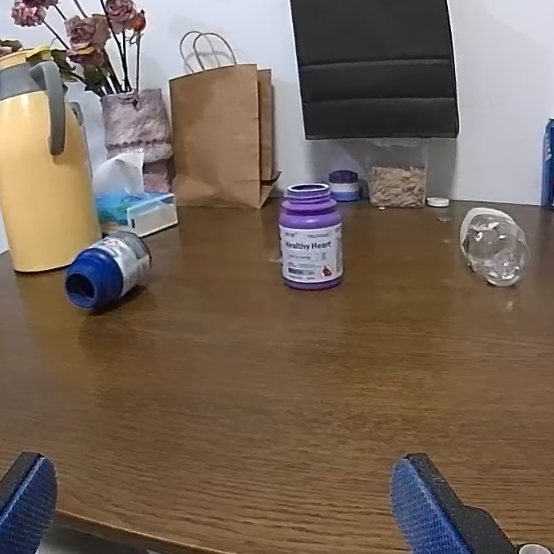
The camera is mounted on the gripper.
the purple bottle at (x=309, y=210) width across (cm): 5.9
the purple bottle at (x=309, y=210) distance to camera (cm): 45.0
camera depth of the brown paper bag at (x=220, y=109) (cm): 82.7
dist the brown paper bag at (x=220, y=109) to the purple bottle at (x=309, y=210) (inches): 18.8
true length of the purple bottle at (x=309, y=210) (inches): 4.1
